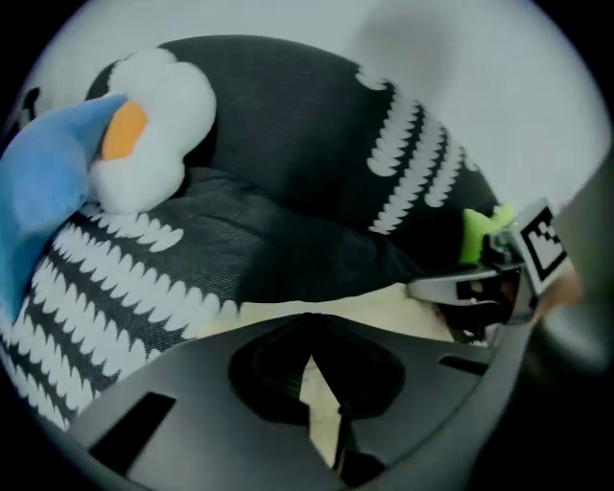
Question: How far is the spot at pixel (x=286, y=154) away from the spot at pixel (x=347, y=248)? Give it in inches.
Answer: Straight line: 6.8 in.

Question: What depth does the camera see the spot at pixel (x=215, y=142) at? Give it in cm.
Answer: Around 17.4 cm.

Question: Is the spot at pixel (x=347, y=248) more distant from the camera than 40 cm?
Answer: Nope.

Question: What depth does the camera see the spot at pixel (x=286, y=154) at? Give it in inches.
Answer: Looks like 7.7 in.

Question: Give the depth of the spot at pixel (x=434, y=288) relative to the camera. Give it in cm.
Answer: Approximately 12.2 cm.

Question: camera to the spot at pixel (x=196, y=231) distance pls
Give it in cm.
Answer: 14.1 cm, roughly.

